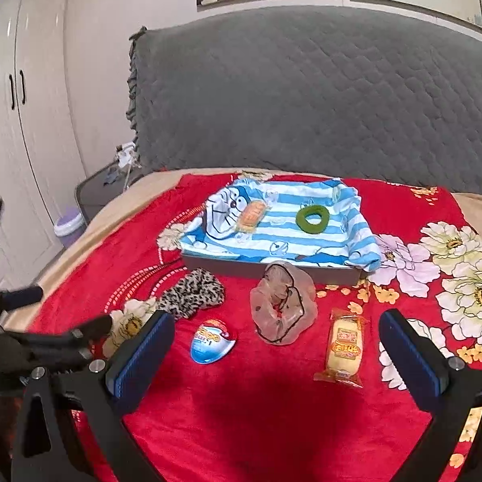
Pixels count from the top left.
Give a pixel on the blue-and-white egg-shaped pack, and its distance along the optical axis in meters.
(212, 340), 0.290 meters

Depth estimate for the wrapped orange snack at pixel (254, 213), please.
0.514 meters

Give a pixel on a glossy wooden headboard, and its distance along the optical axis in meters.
glossy wooden headboard not found

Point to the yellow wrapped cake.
(346, 346)

